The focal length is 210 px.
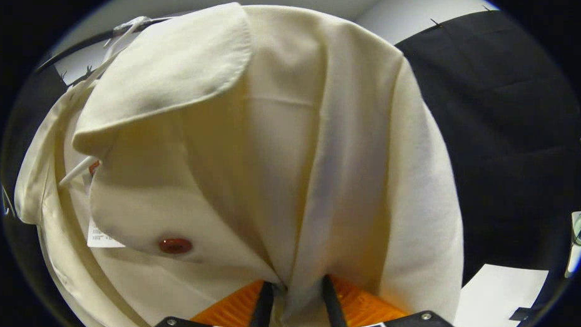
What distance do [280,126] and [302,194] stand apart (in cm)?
3.9

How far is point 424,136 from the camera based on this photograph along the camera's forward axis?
0.086 m

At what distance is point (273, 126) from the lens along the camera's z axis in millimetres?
95

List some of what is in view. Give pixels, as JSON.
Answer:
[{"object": "red button", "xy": [175, 245]}]

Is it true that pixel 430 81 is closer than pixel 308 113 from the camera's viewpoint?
No

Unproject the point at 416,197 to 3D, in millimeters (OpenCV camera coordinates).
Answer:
(63, 17, 84)

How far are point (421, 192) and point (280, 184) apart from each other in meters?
0.072

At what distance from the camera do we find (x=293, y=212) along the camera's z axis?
98 mm

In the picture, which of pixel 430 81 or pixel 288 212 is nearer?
pixel 288 212

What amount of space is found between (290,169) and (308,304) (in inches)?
4.00

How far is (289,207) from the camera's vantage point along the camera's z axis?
3.87 inches

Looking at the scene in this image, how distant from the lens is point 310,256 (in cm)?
9.7

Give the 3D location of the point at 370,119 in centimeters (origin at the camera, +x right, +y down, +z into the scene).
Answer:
(4.0, -2.6, 9.5)

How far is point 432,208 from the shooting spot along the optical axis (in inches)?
3.22

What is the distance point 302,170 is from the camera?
9.6cm

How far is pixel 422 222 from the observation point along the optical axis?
0.081 m

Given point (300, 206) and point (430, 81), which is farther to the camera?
point (430, 81)

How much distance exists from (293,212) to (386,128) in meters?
0.069
